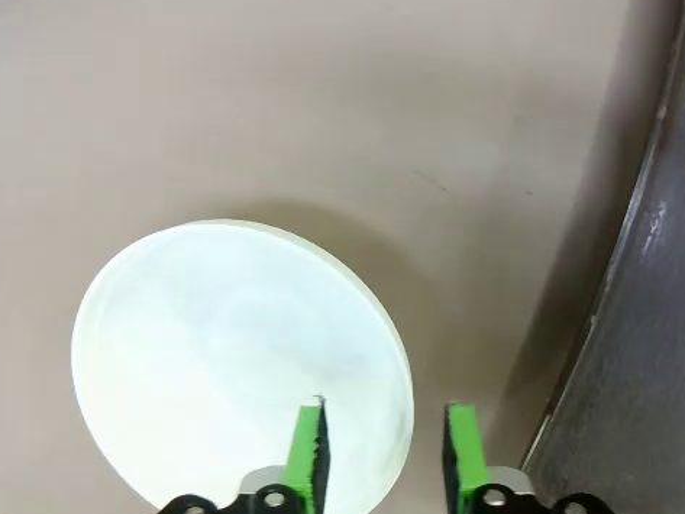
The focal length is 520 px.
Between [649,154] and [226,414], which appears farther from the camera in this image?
[226,414]

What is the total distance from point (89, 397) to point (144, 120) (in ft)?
0.326

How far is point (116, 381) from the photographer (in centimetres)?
16.8

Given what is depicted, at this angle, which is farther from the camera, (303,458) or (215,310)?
(215,310)

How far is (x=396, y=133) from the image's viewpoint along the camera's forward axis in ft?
0.553

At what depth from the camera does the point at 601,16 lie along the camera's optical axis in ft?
0.485

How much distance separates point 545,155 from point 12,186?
0.693 feet

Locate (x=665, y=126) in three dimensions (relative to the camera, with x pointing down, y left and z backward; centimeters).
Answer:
(-4.5, -10.7, -14.8)

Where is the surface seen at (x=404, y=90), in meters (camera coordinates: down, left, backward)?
(-0.054, -0.020, -0.165)

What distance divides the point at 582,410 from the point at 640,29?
0.460 feet

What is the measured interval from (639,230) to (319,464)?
0.128m

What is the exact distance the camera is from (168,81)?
17.5 centimetres

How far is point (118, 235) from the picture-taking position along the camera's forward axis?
0.192 m

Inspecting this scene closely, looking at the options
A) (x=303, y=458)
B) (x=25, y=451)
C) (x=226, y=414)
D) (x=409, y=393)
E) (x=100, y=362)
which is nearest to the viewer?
(x=303, y=458)

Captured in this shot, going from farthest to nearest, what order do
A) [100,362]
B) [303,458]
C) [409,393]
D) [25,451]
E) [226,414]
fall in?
[25,451], [226,414], [100,362], [409,393], [303,458]

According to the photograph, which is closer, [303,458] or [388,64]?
[303,458]

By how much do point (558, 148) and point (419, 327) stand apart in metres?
0.079

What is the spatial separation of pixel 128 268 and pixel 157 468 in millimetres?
77

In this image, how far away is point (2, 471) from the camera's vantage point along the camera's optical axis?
24.2 cm

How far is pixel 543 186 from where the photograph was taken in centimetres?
16.5

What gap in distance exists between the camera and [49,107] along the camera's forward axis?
0.184 metres

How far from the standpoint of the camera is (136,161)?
0.602 ft

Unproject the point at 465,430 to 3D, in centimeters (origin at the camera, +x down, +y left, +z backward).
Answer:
(4.3, -3.0, -12.3)
